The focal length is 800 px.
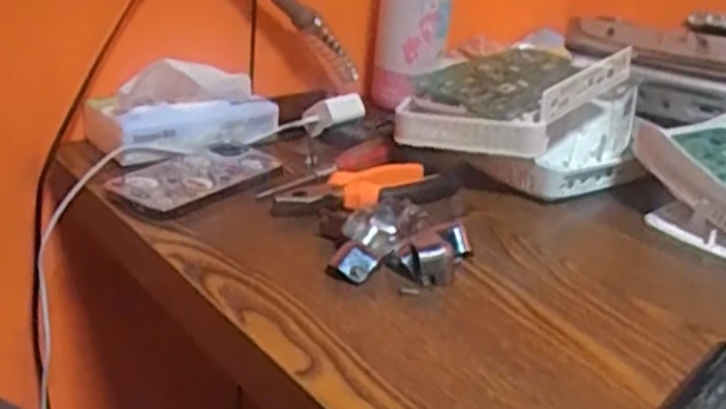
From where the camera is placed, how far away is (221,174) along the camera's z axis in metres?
0.63

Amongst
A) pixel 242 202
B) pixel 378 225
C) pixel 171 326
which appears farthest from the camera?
pixel 171 326

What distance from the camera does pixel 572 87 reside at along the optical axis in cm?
60.4

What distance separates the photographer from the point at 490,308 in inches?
19.28

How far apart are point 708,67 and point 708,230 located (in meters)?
0.15

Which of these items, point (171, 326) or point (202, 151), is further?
point (171, 326)

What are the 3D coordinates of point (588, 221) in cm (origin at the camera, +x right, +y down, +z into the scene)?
(17.0, 1.3, 62.9)

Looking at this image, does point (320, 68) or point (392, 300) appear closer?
point (392, 300)

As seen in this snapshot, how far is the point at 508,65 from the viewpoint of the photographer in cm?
66.9

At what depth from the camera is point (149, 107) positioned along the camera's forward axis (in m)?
0.65

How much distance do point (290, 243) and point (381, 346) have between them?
140 millimetres

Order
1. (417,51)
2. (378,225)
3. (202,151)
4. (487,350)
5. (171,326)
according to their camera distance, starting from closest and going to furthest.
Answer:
(487,350) < (378,225) < (202,151) < (417,51) < (171,326)

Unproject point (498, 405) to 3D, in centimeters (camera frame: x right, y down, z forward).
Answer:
(6.8, 10.1, 40.9)

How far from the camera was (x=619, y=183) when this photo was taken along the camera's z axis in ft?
2.15

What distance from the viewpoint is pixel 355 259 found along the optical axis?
0.50m

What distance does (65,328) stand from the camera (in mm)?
851

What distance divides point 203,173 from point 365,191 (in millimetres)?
134

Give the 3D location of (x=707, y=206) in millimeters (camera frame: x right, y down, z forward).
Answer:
(238, 2, 583)

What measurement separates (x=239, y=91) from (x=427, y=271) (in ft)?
0.88

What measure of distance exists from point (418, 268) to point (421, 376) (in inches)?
3.70

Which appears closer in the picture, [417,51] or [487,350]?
[487,350]

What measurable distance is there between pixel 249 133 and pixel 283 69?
93 millimetres

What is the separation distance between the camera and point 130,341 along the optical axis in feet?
2.85
